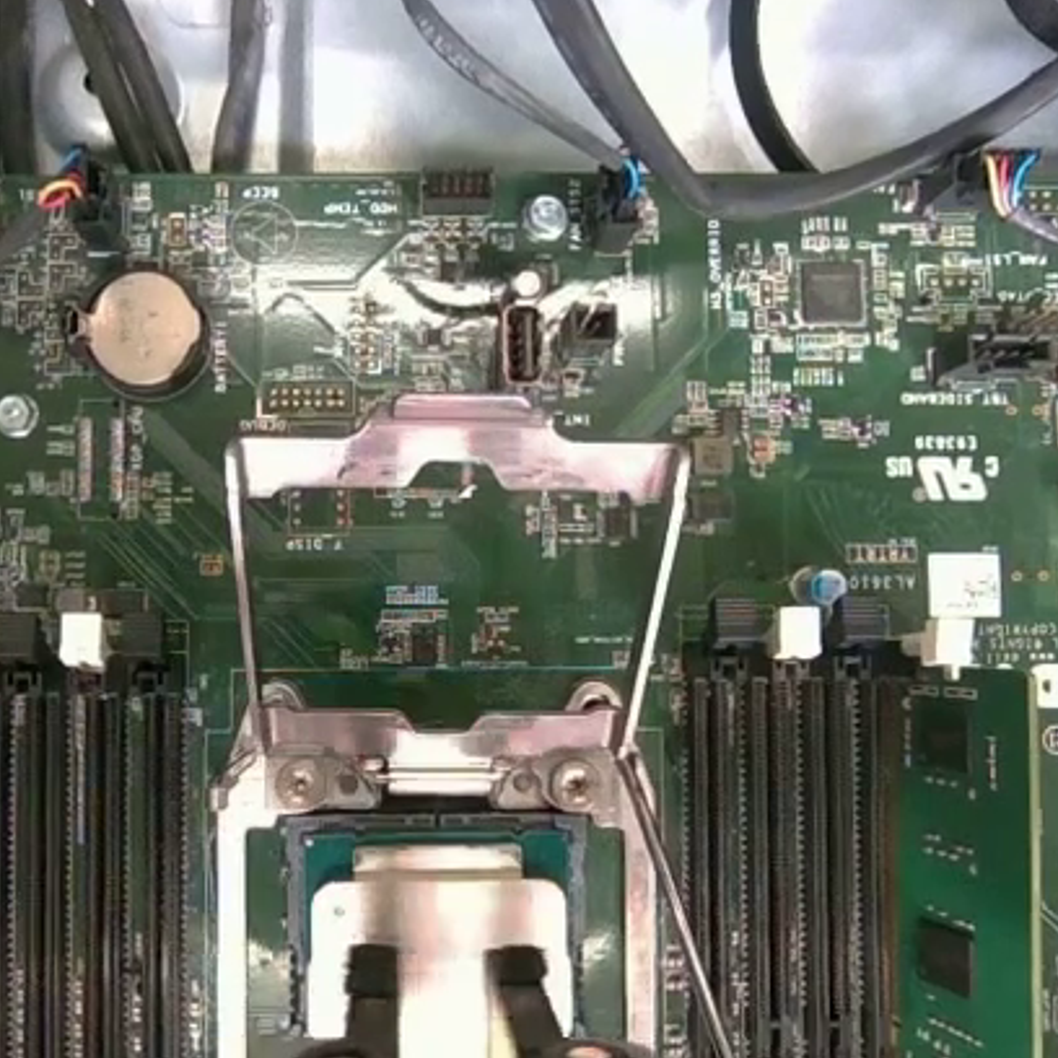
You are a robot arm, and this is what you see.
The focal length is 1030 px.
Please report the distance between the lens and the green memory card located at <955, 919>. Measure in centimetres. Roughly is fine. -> The depth is 16cm.
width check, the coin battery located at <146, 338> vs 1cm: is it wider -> Yep.
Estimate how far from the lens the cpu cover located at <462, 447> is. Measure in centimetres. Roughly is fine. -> 13cm or so.
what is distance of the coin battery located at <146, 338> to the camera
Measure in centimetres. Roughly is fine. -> Depth: 18cm.
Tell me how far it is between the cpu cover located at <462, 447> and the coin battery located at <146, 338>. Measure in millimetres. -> ~72mm
